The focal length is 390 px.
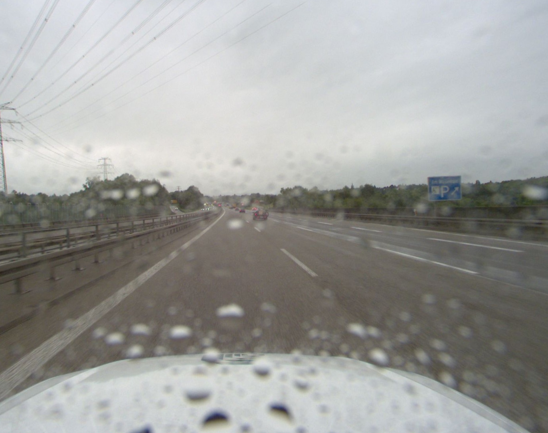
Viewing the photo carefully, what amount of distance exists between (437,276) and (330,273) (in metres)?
2.31

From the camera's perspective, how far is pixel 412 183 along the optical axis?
99.1 ft

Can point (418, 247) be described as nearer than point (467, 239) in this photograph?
Yes

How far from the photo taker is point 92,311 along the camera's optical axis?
227 inches

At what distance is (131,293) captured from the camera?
7.14 meters

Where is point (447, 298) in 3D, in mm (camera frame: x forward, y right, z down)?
(7059, 2886, 1372)

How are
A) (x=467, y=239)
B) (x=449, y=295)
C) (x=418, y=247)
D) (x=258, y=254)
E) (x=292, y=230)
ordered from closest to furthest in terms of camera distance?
(x=449, y=295)
(x=258, y=254)
(x=418, y=247)
(x=467, y=239)
(x=292, y=230)

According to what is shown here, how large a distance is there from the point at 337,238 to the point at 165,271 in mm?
12058

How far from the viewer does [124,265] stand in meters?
10.3

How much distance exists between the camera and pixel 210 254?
535 inches

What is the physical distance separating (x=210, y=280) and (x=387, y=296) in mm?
3686

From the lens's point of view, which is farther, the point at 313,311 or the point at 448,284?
the point at 448,284

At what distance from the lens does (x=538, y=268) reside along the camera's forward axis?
10.2 m

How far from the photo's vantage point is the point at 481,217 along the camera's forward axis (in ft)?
84.1

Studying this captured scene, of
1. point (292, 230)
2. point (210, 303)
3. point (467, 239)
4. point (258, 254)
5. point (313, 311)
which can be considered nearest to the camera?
point (313, 311)

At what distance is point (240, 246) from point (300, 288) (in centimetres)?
931

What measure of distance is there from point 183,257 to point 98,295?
582cm

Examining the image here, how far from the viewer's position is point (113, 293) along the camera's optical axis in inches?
280

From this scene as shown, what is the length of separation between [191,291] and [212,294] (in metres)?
0.49

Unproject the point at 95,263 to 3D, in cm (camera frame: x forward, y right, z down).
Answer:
(1034, -503, 131)

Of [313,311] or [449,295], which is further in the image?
[449,295]

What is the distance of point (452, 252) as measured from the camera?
44.9ft

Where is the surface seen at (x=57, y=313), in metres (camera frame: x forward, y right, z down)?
(5.69, -3.39, 1.50)
